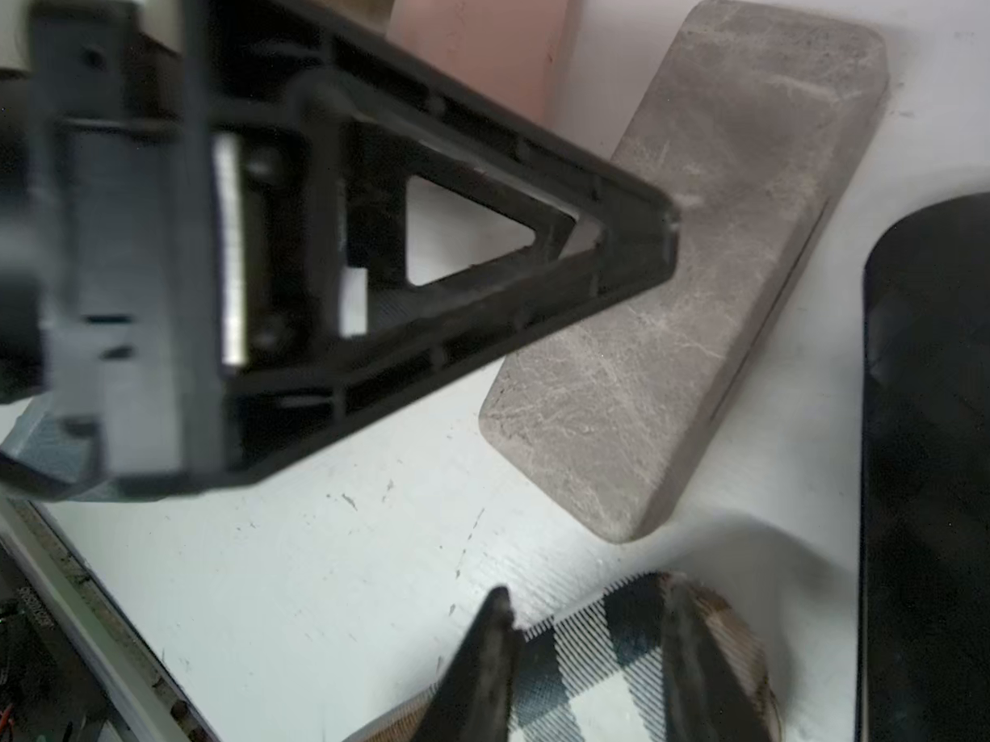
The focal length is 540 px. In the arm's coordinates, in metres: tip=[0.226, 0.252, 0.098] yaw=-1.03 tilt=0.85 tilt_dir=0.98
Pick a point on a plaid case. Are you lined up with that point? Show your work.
Plaid case: at (601, 671)
Where the gripper would land if it went straight down: (697, 553)
Gap right in the picture: about -0.016 m
Gap up in the picture: about -0.023 m
Picture right, in the arm's axes = (cos(yaw), sin(yaw)) = (cos(-1.03), sin(-1.03)) = (0.515, -0.857)
Picture up, in the arm's axes = (-sin(yaw), cos(yaw)) = (0.857, 0.515)
Move = gap right * picture right + gap up * picture up = -0.016 * (0.515, -0.857) + (-0.023) * (0.857, 0.515) = (-0.028, 0.002) m
New position = tip + move = (0.226, 0.252) + (-0.028, 0.002) = (0.198, 0.254) m
Length of the move = sqrt((-0.028)^2 + 0.002^2) = 0.028 m
Lined up (within 0.02 m)? 0.028 >= 0.02, so no
